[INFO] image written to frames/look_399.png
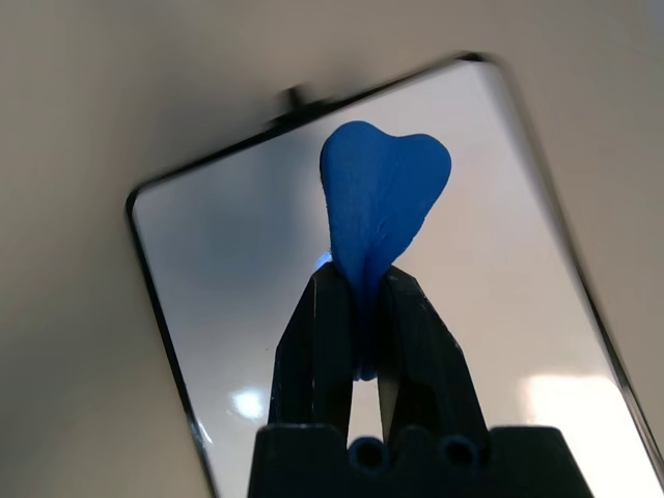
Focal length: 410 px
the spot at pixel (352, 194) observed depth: 10.4 cm
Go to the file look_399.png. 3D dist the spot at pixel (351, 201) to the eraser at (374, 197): 0.6 cm
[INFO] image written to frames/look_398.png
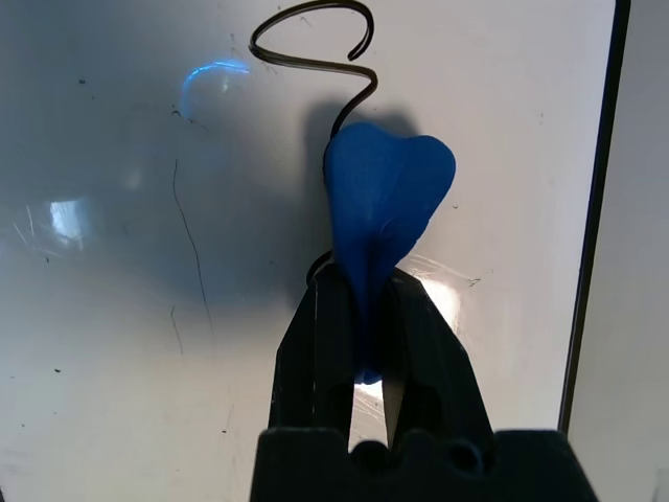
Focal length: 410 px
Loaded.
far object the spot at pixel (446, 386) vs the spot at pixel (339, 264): The spot at pixel (339, 264)
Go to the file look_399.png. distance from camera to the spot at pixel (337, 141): 10.2 cm
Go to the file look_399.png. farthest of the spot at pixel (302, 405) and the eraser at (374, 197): The eraser at (374, 197)
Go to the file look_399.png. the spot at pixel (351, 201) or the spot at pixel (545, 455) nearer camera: The spot at pixel (545, 455)
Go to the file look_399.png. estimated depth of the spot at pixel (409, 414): 8.0 cm
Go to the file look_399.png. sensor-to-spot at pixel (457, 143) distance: 18.9 cm
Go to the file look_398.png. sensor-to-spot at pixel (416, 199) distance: 10.8 cm
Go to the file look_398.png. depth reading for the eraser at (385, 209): 10.7 cm
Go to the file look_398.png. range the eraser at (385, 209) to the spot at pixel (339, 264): 1.9 cm
